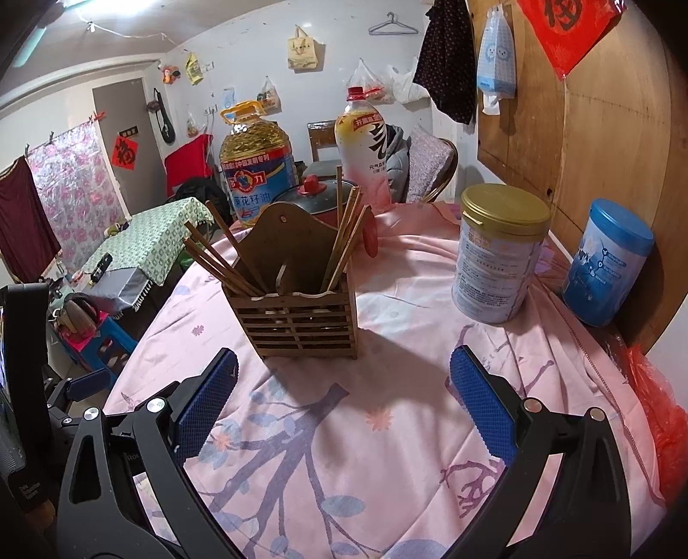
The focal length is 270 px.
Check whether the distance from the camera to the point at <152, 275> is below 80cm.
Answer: No
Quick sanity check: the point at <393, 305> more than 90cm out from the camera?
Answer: No
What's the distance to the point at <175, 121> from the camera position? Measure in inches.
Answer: About 84.8in
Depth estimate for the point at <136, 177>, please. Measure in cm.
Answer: About 201.4cm
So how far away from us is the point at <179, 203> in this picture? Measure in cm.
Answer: About 168.5cm
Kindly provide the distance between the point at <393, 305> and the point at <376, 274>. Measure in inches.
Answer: About 3.1in
